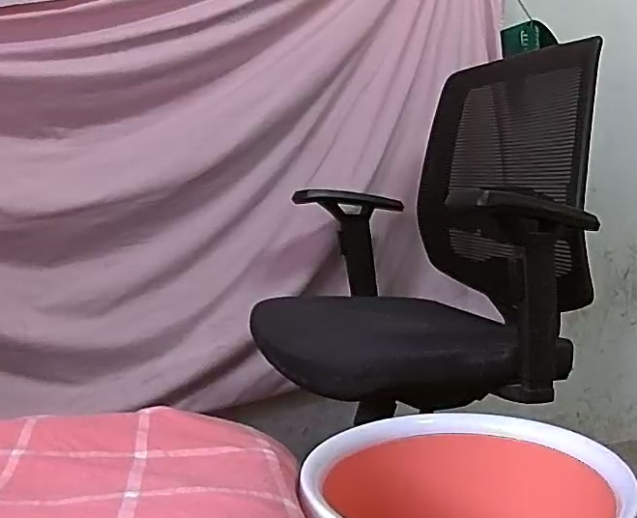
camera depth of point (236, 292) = 1234mm
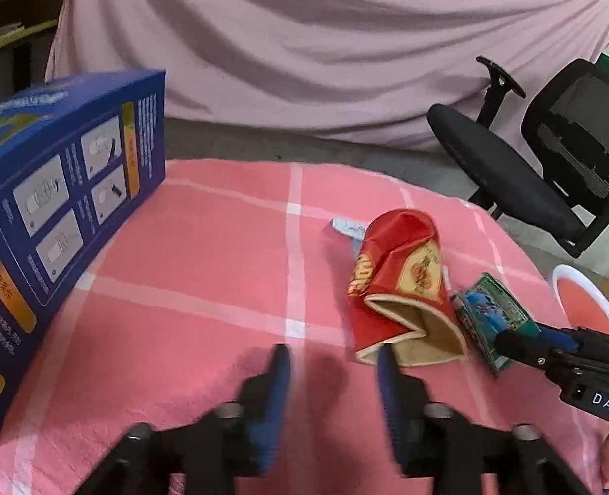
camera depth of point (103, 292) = 118mm
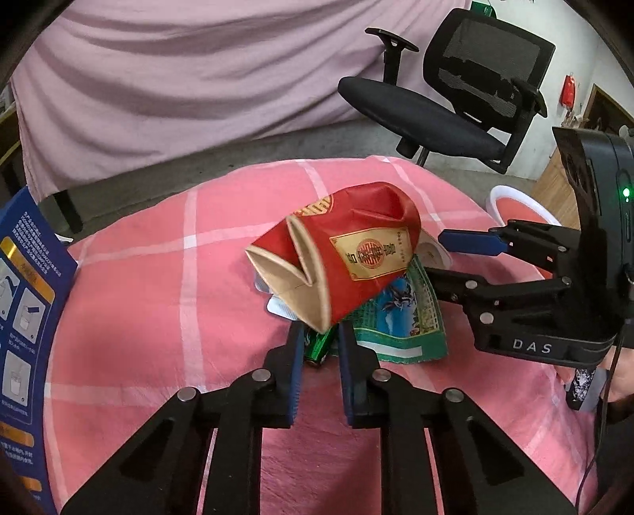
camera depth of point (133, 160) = 605mm
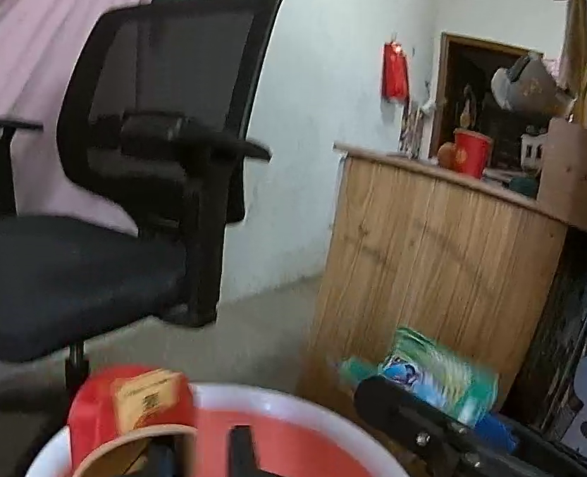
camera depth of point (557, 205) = 564mm
